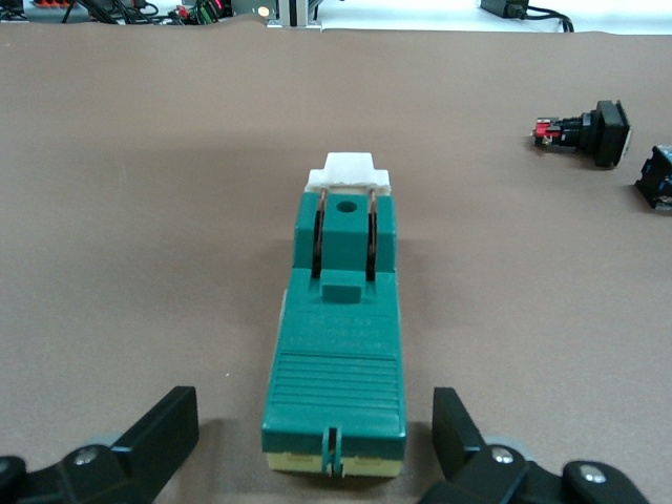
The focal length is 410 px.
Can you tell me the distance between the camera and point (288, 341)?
0.464 ft

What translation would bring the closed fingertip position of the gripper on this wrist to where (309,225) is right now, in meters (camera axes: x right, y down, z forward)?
(-0.002, -0.075, 0.001)

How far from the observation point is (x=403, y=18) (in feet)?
2.27

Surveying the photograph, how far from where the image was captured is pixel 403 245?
0.758 ft

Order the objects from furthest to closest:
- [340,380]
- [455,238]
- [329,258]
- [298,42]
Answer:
1. [298,42]
2. [455,238]
3. [329,258]
4. [340,380]

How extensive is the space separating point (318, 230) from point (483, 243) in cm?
11.1

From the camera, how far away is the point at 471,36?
1.956ft

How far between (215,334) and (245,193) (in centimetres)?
11.5

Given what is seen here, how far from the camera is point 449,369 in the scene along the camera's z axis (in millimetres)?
170

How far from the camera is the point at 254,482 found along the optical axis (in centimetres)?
13.5

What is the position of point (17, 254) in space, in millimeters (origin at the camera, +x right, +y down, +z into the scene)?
(-174, -1, 218)

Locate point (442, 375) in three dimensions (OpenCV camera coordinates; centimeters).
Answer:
(4.3, 4.9, 16.7)

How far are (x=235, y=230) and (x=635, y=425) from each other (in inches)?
8.19

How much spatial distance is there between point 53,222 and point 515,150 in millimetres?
327

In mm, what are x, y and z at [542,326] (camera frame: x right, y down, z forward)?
(94, 32, 188)

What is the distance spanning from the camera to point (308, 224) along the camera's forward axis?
6.52 inches

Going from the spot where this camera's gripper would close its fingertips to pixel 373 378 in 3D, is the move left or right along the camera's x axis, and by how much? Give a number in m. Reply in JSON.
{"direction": "right", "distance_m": 0.021}

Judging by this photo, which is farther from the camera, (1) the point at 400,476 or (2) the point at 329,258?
(2) the point at 329,258

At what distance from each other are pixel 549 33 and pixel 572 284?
0.58 meters

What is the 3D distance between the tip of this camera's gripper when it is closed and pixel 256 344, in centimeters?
3.7

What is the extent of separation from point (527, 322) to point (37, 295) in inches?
9.25

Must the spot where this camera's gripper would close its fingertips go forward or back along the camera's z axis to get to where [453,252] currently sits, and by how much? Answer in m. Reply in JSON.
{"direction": "forward", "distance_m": 0.063}

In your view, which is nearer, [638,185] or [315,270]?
[315,270]

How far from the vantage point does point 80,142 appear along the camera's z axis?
0.32 meters

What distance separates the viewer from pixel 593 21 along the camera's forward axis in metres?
0.68

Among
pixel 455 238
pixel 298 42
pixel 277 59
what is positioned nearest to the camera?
pixel 455 238

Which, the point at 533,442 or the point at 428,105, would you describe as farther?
the point at 428,105
